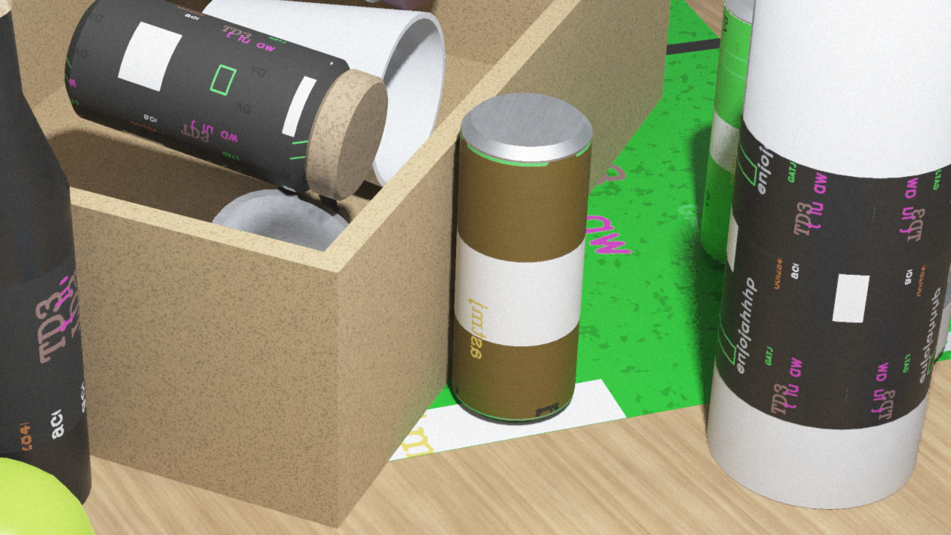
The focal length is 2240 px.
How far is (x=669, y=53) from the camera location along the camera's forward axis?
124.3 centimetres

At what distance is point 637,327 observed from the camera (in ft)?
3.319

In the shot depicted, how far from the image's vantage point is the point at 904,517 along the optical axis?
90.3 cm

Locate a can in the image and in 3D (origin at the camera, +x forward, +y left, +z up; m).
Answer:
(520,255), at (0.898, -0.018, 0.005)

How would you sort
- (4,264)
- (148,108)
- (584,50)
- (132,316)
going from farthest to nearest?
(584,50)
(148,108)
(132,316)
(4,264)

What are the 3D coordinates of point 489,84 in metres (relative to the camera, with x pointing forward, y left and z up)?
(0.948, -0.006, 0.078)

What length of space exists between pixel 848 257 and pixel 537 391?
15.9 cm

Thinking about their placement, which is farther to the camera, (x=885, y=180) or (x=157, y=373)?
(x=157, y=373)

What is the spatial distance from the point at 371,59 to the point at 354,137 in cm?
10.4

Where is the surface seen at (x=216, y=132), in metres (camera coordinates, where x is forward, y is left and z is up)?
(0.954, 0.110, 0.058)

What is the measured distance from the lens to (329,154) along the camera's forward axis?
941mm

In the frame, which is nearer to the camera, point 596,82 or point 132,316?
point 132,316

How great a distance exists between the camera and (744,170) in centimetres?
85.9

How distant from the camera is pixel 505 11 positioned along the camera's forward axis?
3.929 ft

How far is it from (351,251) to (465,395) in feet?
0.446

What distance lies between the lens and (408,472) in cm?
91.7

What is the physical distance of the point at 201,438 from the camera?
890 mm

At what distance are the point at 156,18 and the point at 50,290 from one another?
0.181 meters
